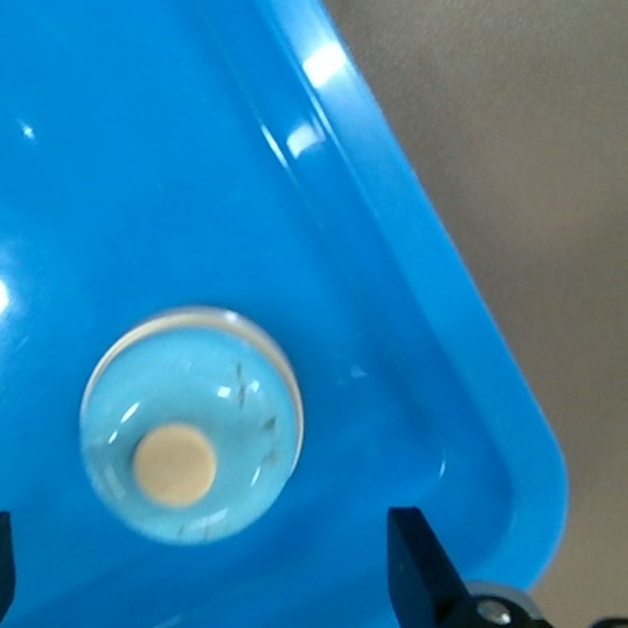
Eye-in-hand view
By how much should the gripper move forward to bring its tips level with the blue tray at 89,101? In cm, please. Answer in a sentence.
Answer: In the pointing direction, the distance still to close between the jaws and the blue tray at 89,101 is 3.7 cm.
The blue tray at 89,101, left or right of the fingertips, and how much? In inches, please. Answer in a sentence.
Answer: Seen from the wrist camera, the blue tray at 89,101 is offset from the fingertips by 1.3 in to the left.
